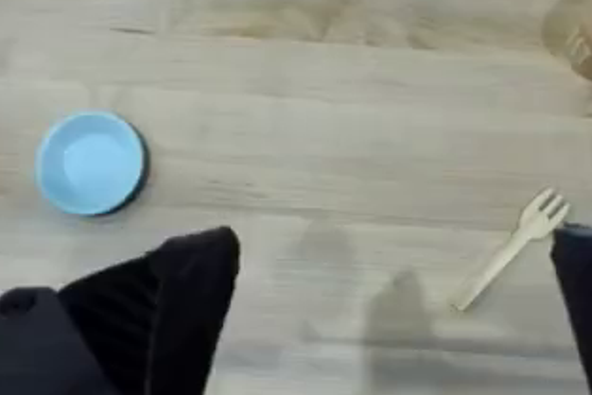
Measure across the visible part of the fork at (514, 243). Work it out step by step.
Actual size ≈ 11.3 cm
Edges: (453, 305), (561, 197)
Size in the image = √((561 - 453)² + (305 - 197)²) = 153 px
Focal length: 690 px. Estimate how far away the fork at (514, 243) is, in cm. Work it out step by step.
Distance = focal length · actual size / size in the image = 690 · 11.3 / 153 = 51.0 cm
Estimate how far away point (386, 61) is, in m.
0.531
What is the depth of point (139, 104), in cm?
53.0
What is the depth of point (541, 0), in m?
0.536
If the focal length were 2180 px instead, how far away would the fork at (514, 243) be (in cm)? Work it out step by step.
Distance = focal length · actual size / size in the image = 2180 · 11.3 / 153 = 161.0 cm
